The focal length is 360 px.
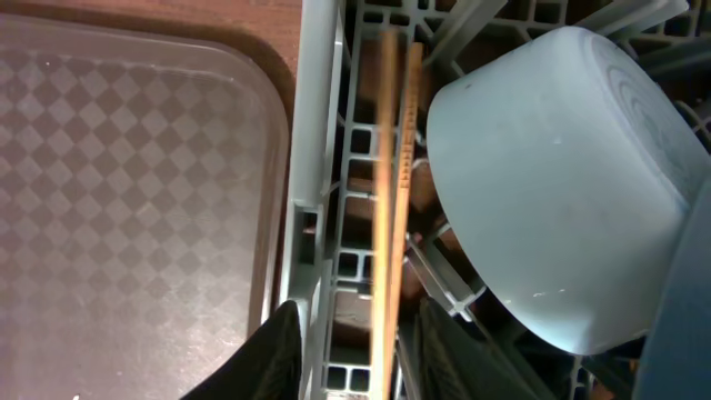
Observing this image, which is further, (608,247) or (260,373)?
(608,247)

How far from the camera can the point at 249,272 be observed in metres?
0.21

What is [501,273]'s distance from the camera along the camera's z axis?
105 millimetres

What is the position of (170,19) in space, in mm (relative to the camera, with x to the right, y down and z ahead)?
(-101, -99, 199)

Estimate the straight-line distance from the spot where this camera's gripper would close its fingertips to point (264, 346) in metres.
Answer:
0.03

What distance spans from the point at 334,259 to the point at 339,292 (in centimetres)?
2.7

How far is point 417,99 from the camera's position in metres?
0.18

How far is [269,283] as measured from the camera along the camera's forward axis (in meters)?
0.21

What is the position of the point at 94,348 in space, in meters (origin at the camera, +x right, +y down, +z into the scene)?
(-0.157, 0.092, 0.218)

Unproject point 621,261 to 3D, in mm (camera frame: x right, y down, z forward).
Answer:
(68, 16, 90)

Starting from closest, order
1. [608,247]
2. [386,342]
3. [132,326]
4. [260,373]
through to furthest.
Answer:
[260,373]
[608,247]
[386,342]
[132,326]

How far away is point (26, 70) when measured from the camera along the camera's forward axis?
200 mm

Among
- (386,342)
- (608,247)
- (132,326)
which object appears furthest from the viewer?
(132,326)

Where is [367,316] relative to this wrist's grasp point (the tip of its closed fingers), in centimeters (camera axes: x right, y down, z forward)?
(0.9, 3.4, 11.7)

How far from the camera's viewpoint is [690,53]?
160 millimetres

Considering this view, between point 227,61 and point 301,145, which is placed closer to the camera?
point 301,145

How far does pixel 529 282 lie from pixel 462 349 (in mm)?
45

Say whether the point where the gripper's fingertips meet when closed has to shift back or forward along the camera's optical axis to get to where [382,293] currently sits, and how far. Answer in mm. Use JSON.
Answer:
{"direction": "forward", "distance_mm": 99}

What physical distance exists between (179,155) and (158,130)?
18 millimetres

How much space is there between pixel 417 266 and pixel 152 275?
155mm

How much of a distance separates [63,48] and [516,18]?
24.6 centimetres

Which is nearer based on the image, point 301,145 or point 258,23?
point 301,145

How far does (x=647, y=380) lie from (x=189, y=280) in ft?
0.69

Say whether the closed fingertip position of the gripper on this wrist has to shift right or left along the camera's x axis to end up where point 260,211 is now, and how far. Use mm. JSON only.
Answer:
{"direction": "left", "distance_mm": 53}

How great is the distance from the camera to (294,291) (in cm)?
11.7

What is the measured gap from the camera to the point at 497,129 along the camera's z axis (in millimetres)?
107

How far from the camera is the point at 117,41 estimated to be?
19.5 centimetres
